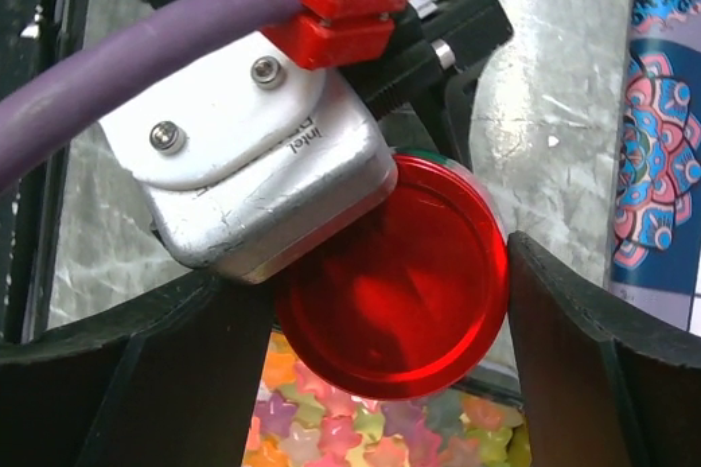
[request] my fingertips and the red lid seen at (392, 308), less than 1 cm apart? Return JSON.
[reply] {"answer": false}
